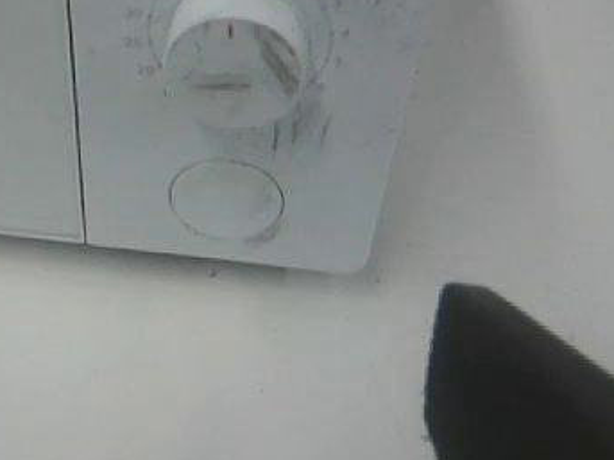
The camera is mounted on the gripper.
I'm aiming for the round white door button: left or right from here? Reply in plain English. That's right.
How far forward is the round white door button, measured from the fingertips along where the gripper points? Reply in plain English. 149mm ahead.
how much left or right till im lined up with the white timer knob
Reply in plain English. Roughly 16mm right for the white timer knob.
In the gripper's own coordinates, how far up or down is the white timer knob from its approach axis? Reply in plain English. You need 6mm up.
